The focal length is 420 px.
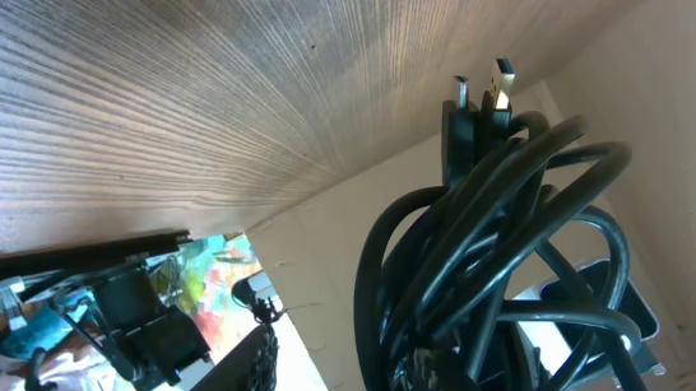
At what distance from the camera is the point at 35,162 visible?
0.688ft

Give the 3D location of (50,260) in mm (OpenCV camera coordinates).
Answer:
(-269, 59, 369)

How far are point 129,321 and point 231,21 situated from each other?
40.2 cm

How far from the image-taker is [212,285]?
242.8 centimetres

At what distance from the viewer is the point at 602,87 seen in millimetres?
740

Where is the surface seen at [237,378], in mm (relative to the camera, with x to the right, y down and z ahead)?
(-18, 30, 67)

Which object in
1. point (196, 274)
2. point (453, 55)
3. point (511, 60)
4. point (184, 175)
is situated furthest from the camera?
point (196, 274)

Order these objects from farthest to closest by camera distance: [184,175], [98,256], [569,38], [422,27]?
[569,38] > [98,256] > [184,175] > [422,27]

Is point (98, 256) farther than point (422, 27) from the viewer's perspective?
Yes

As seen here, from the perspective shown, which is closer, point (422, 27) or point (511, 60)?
point (422, 27)

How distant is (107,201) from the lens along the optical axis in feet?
1.056

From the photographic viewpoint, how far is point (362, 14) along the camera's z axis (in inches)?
8.93

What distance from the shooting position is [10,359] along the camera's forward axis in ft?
4.196

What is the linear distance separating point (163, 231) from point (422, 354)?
0.525 meters

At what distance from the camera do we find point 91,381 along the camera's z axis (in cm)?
158.1

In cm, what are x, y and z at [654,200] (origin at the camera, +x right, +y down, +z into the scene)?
(56.9, 1.0, 76.0)

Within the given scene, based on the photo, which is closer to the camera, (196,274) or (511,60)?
(511,60)

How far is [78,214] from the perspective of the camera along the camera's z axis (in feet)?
1.036

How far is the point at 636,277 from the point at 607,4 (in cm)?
66.8

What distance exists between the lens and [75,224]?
13.23 inches

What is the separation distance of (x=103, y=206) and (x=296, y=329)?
0.741 meters

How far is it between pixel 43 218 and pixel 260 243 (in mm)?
718

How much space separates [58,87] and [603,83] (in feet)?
2.707
